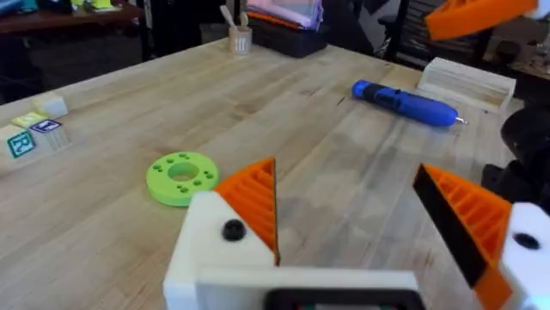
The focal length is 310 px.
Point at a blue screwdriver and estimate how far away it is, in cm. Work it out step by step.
Location: (426, 110)
Edges: (351, 89), (466, 122)
Size in pixels = √((466 − 351)² + (122 − 89)²) = 120 px
Actual size ≈ 24.4 cm
Depth = focal length × actual size ÷ size in pixels = 310 × 24.4 ÷ 120 = 63.0 cm
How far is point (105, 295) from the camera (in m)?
0.278
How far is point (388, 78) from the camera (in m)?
0.801
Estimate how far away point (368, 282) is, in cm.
8.5
